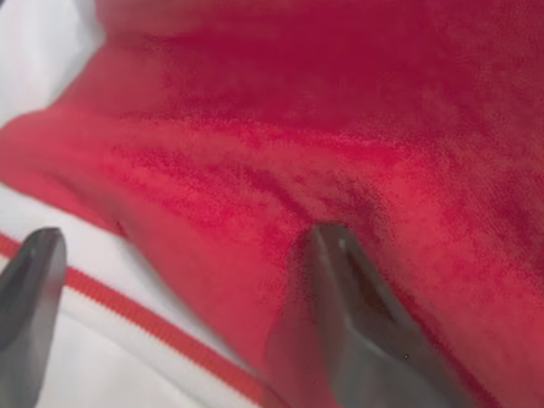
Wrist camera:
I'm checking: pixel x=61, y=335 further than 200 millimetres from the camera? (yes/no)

no

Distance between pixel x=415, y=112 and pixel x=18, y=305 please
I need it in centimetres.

about 6.6 centimetres

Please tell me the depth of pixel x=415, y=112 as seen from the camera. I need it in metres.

about 0.098 metres

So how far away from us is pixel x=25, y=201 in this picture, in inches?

about 4.3 inches

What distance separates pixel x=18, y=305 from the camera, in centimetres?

about 8.1 centimetres

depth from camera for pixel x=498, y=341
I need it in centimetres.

about 9.7 centimetres

